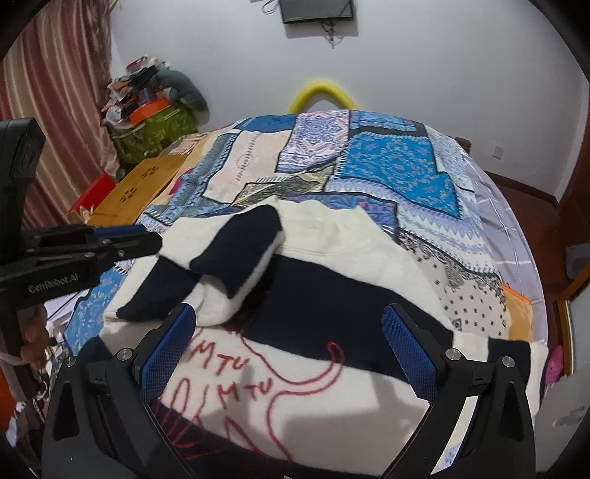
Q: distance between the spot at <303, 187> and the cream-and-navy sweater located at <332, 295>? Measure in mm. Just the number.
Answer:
251
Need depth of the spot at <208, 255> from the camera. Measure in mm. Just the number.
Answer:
248
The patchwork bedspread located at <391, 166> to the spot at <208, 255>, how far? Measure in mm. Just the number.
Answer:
410
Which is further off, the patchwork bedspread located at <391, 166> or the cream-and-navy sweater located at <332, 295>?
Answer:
patchwork bedspread
